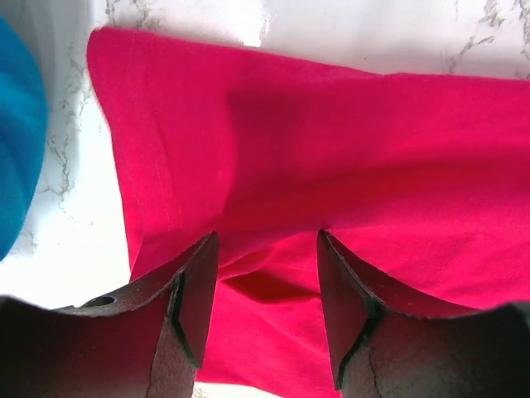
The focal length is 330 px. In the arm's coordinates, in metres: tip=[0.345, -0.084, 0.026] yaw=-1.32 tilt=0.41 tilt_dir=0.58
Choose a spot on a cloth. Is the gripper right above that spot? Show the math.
Cloth: at (266, 149)
Spot straight below the gripper: (268, 230)
Offset right in the image ≈ -0.001 m
Offset up in the image ≈ 0.041 m
Image right, in the arm's axes = (cos(yaw), sin(yaw)) = (cos(-1.32), sin(-1.32)) = (0.248, -0.969)
Image up, in the arm's axes = (-sin(yaw), cos(yaw)) = (0.969, 0.248)
Move = offset right × image right + offset up × image up = -0.001 × (0.248, -0.969) + 0.041 × (0.969, 0.248) = (0.039, 0.011) m
Target = tip + move = (0.345, -0.084) + (0.039, 0.011) = (0.384, -0.073) m
Distance to move = √(0.039² + 0.011²) = 0.041 m
Lined up (within 0.02 m)? 0.041 ≥ 0.02, so no
